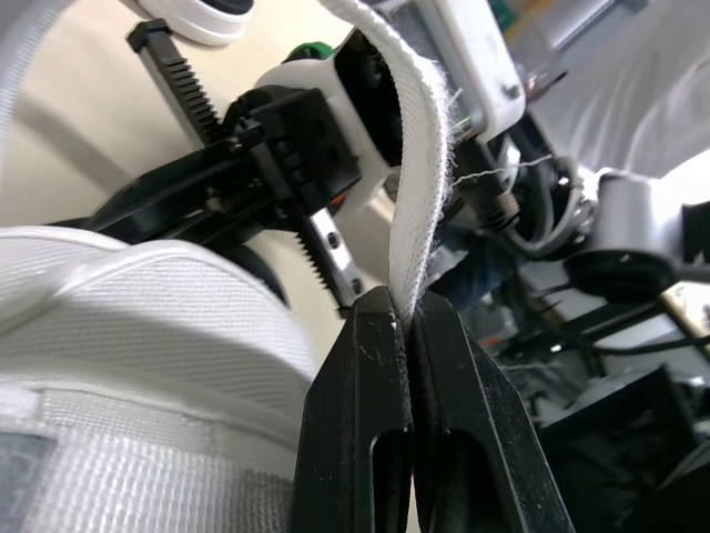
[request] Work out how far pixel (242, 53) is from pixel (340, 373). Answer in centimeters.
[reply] It comes to 29.1 cm.
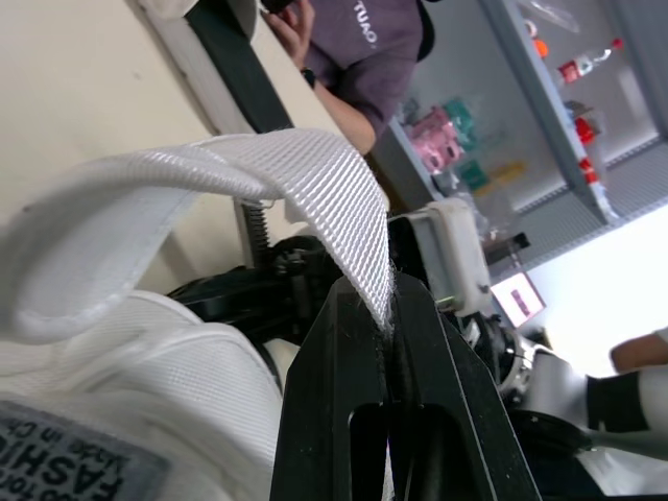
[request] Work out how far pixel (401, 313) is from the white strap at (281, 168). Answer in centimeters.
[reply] It comes to 3.1 cm.
